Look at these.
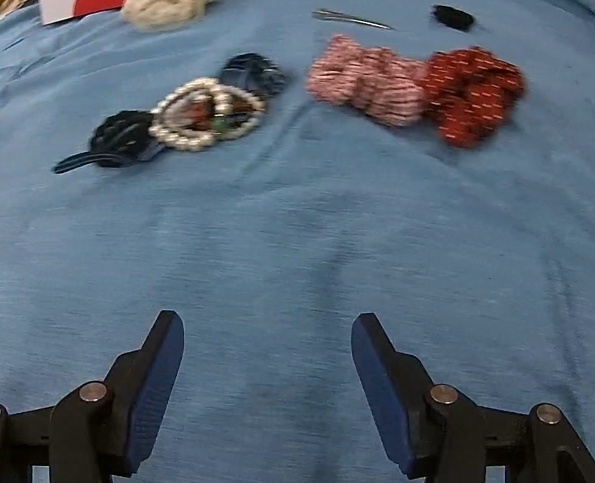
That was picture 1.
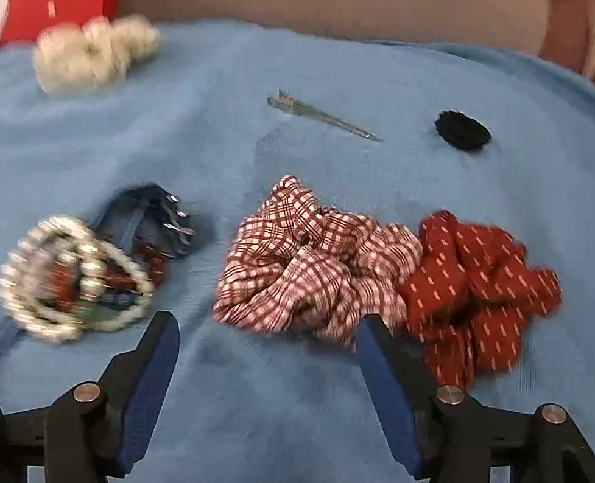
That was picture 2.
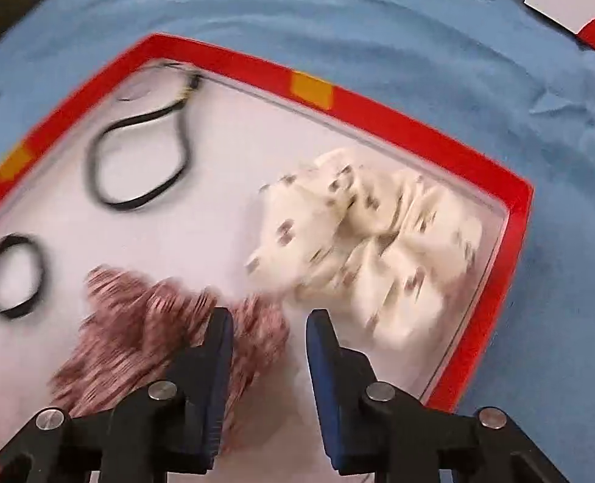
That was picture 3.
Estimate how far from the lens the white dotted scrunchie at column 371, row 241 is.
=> 5.2 in.
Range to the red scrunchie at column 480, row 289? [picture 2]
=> 5.4 in.
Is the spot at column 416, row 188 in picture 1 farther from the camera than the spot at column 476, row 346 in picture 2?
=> Yes.
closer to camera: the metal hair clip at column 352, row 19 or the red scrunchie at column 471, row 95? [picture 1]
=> The red scrunchie.
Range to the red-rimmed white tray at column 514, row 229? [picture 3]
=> 5.9 in.
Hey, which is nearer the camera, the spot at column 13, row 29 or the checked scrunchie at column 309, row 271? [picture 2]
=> The checked scrunchie at column 309, row 271.
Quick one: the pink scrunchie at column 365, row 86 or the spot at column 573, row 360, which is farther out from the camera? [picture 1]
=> The pink scrunchie at column 365, row 86.
